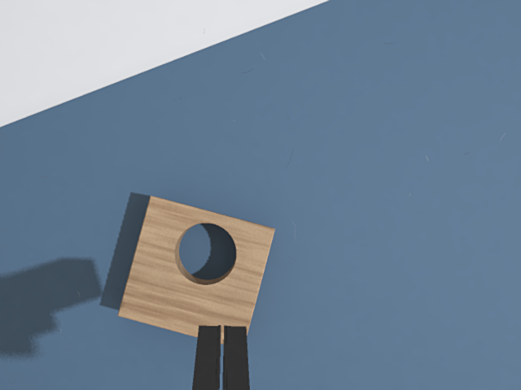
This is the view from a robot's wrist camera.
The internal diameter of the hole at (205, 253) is 0.029 m.
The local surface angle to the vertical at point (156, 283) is 90°.
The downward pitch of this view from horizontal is 86°.
